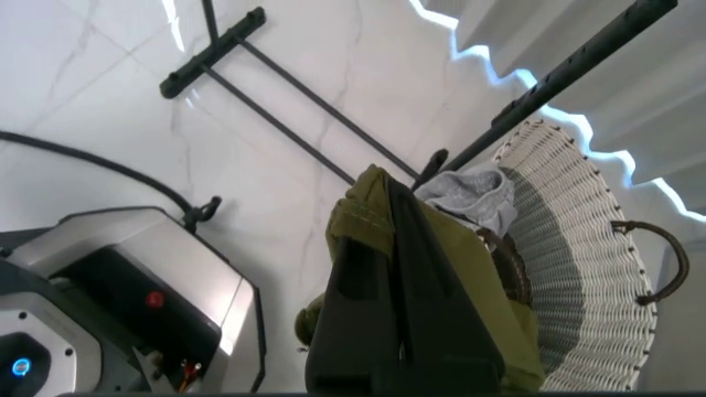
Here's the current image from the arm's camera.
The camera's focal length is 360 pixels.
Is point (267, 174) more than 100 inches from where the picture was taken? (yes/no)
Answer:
no
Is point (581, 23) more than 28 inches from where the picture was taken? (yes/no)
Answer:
yes
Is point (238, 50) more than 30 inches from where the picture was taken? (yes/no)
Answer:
yes
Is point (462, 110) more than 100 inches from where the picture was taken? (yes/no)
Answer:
no
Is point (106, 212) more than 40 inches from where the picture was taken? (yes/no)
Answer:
no
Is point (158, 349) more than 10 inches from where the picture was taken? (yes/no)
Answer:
yes
